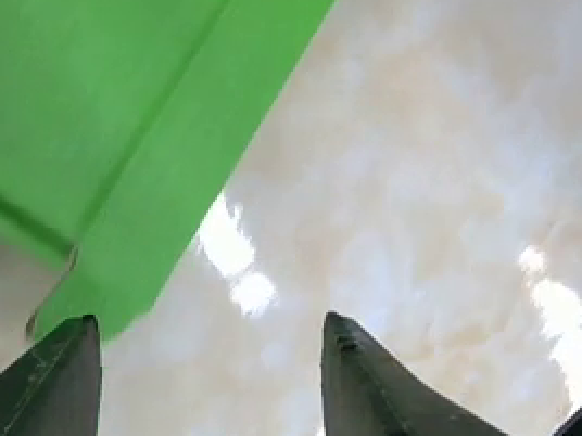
> Which is closest to the camera between the point at (259, 387) and the point at (528, 226)?
the point at (259, 387)
> the camera and the point at (55, 259) less than 0.5 m apart? Yes or no?
yes
> Which object lies further away from the lens, the point at (374, 239) or the point at (107, 244)?
the point at (374, 239)
> Depth reading at the point at (537, 178) in m?
0.292 m
